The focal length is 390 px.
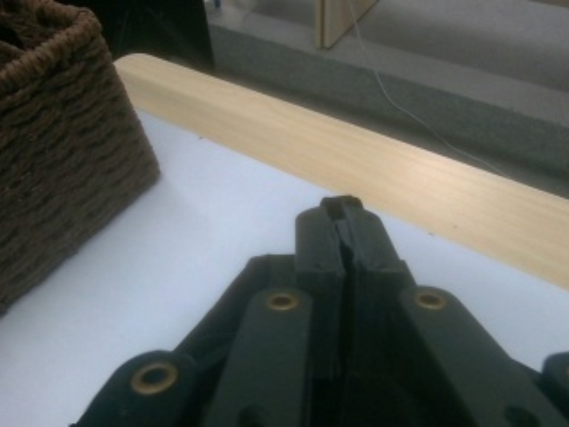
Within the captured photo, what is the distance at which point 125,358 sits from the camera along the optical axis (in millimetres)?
219

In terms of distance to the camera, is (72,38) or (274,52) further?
(274,52)

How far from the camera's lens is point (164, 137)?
33.2cm

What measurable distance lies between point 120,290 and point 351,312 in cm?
20.3

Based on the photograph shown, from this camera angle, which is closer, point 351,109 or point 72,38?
point 72,38

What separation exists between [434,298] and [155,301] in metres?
0.202

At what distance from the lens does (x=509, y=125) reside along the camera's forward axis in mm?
1265

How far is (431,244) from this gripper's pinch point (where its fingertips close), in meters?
0.163

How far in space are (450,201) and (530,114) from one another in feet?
4.173

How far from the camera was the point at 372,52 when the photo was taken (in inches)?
62.18

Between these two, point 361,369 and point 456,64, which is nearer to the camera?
point 361,369

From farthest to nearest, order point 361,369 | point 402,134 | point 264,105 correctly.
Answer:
point 402,134
point 264,105
point 361,369

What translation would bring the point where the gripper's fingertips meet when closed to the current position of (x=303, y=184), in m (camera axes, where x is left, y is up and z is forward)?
(-0.001, 0.029, 0.179)

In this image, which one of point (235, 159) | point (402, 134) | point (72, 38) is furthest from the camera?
point (402, 134)

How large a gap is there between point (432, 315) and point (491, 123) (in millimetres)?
1421

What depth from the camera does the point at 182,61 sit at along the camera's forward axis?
1352 millimetres

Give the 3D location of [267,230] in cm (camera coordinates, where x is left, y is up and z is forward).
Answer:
(1.1, -1.2, 26.7)

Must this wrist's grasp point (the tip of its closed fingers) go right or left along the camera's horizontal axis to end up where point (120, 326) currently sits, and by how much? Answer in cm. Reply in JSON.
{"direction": "left", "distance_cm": 11.0}

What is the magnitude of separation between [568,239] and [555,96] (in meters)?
1.388

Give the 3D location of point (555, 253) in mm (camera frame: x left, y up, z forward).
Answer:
(-190, -28, 261)

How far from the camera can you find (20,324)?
0.771 feet

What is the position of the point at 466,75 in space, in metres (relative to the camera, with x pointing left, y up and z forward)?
(-0.699, 0.529, 1.446)

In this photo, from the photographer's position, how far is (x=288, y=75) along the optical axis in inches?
59.81

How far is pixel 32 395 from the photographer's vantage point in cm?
21.0

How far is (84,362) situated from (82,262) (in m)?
0.068

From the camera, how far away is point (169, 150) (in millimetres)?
322

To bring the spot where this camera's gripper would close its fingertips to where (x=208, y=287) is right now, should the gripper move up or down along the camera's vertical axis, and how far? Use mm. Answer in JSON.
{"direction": "down", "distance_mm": 39}
